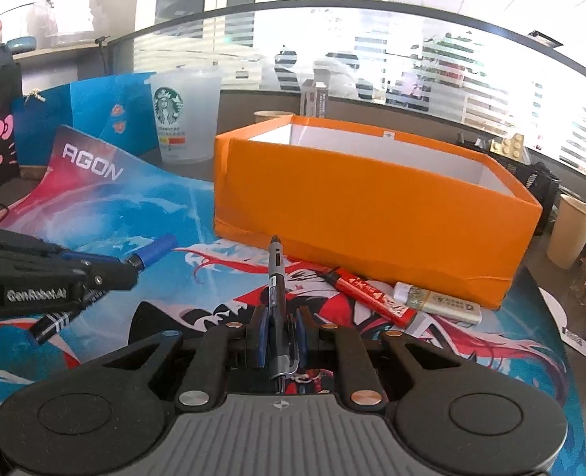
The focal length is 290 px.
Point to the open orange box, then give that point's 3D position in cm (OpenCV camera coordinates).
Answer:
(369, 218), at (5.9, -1.5, 22.1)

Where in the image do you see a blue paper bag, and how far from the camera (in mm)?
[94,112], 411 mm

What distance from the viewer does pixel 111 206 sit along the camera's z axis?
0.340 meters

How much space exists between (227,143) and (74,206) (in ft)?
0.913

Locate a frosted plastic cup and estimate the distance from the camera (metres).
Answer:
(186, 118), 0.468 metres

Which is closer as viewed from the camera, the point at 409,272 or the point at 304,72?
the point at 409,272

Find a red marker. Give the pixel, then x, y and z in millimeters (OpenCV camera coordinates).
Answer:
(371, 298), at (59, 46, 212)

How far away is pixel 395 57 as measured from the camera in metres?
0.454

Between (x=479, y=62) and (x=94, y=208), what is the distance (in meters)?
0.681

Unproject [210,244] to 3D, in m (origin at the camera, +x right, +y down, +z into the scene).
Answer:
(-0.080, 0.007, 0.278)

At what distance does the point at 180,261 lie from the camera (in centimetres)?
25.0

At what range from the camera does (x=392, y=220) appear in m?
0.214

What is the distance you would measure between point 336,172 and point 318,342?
5.89 inches

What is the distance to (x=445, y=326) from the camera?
0.201 m

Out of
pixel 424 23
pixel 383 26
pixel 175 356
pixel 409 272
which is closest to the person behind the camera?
pixel 175 356

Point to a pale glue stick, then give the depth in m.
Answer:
[437,302], 0.211 m

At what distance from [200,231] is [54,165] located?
369mm

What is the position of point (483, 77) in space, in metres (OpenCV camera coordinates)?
(0.355, -0.297, 0.395)

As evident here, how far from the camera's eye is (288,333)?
12.1cm

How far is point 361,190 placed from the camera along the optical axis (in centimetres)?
21.3

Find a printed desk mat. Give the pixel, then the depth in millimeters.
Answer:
[106,218], 310 millimeters

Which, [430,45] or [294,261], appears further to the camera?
[430,45]

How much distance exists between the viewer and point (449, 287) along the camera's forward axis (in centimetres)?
22.1
